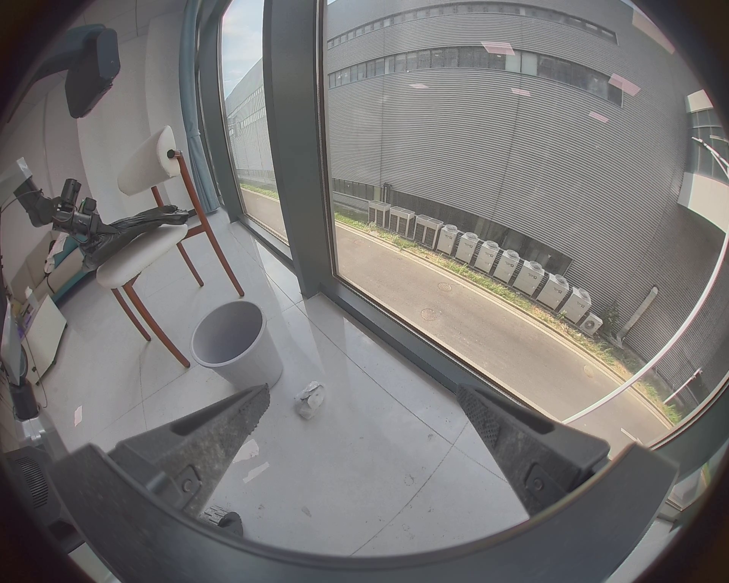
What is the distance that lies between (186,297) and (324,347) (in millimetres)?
896

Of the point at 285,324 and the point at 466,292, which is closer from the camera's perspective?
the point at 466,292

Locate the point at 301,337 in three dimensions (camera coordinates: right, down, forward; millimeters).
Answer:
(-238, 174, 729)

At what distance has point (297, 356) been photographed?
0.667m

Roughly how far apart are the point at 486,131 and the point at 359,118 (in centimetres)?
35.9

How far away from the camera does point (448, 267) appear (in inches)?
20.35

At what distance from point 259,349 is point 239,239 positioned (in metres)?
1.311

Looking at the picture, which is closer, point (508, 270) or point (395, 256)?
point (508, 270)

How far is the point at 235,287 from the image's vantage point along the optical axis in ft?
2.794

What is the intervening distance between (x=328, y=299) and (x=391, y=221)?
1.520 ft

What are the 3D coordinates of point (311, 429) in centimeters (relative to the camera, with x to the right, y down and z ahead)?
(-14.8, 39.3, 48.6)

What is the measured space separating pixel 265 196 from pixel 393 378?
1349 mm

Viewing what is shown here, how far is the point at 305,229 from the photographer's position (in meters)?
0.694

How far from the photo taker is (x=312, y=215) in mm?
687

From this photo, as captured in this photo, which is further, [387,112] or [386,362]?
[386,362]

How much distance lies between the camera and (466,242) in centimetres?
45.3

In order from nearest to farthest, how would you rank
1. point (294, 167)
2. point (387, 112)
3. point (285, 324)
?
point (387, 112) → point (294, 167) → point (285, 324)

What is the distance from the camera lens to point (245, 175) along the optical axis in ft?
4.217

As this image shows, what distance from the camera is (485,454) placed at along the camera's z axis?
0.402 metres

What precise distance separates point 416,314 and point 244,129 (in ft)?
5.342

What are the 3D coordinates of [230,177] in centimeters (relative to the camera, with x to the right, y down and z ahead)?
(-121.3, -105.5, 143.3)

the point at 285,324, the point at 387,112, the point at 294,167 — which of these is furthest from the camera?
the point at 285,324

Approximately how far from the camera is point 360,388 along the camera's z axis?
0.584 meters
